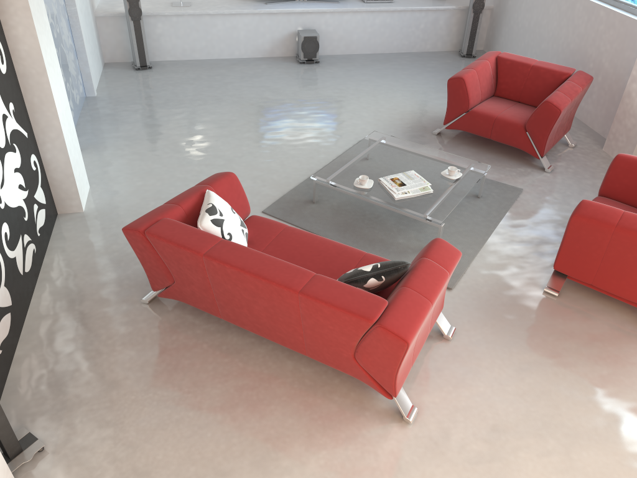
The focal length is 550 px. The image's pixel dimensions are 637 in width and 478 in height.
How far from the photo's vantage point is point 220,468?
2.76 metres

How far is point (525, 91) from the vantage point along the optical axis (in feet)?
18.8

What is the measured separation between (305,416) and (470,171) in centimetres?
267

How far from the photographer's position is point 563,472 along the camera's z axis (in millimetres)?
2801

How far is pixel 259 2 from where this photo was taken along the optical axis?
7709 millimetres

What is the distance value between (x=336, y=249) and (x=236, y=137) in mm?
2617

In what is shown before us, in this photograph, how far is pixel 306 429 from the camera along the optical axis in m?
2.95

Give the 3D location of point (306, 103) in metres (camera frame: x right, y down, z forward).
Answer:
(-0.14, -1.61, 6.53)

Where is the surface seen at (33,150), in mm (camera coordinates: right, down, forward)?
(-2087, -650, 4045)

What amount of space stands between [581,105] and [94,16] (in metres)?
6.03

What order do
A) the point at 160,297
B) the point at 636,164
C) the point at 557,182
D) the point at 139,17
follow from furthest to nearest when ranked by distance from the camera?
1. the point at 139,17
2. the point at 557,182
3. the point at 636,164
4. the point at 160,297

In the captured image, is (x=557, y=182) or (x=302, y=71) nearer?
(x=557, y=182)

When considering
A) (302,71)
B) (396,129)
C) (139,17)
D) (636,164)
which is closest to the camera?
(636,164)

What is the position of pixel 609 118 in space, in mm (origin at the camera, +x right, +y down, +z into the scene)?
(3124, -1290, 5914)

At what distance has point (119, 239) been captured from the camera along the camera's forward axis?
168 inches

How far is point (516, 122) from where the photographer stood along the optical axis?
5331 millimetres

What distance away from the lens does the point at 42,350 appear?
10.9ft

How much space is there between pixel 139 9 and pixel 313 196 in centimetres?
390

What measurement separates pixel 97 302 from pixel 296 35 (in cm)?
532

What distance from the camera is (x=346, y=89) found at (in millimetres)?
6925

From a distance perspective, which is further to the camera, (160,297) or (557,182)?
(557,182)

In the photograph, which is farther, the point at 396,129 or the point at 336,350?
the point at 396,129

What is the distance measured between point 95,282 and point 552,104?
13.7ft
